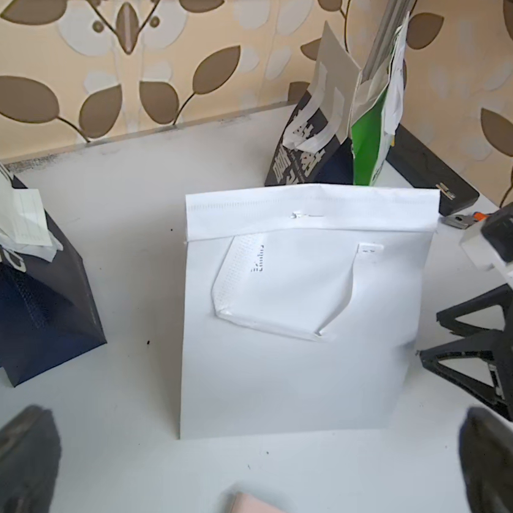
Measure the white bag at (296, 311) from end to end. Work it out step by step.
Physical size ≈ 22.3 cm
Edge pixels: (185, 309), (419, 315)
Size in pixels = √((419 - 185)² + (315 - 309)²) = 234 px
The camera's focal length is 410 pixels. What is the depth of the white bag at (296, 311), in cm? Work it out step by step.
Distance = focal length × physical size / size in pixels = 410 × 22.3 / 234 = 39.1 cm
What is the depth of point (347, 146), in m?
0.521
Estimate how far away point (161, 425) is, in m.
0.421
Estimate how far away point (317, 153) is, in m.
0.539
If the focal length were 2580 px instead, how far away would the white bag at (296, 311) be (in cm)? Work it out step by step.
Distance = focal length × physical size / size in pixels = 2580 × 22.3 / 234 = 245.9 cm
